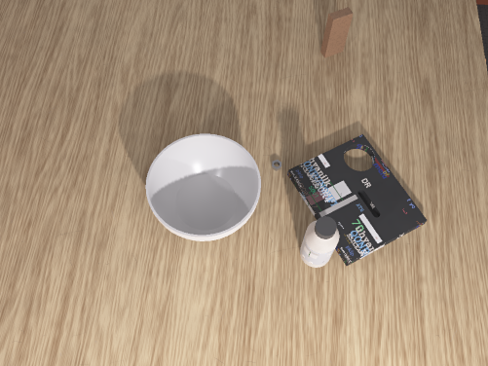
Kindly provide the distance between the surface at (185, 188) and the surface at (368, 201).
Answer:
30.7 cm
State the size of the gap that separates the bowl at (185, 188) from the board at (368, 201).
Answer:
6.9 cm
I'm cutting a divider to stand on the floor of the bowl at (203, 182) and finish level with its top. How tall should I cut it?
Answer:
7.0 cm
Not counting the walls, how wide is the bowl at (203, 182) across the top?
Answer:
17.1 cm
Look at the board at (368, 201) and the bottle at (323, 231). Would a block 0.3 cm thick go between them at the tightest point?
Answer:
yes
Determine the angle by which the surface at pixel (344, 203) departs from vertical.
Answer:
90 deg
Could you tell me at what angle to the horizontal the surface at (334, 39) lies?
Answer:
90 deg
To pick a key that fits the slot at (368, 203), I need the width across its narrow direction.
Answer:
1.2 cm
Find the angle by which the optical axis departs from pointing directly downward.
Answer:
26 deg
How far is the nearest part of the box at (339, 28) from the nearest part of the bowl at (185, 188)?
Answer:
28.8 cm
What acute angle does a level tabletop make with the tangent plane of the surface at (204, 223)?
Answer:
0 deg
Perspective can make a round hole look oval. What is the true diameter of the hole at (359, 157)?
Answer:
5.4 cm
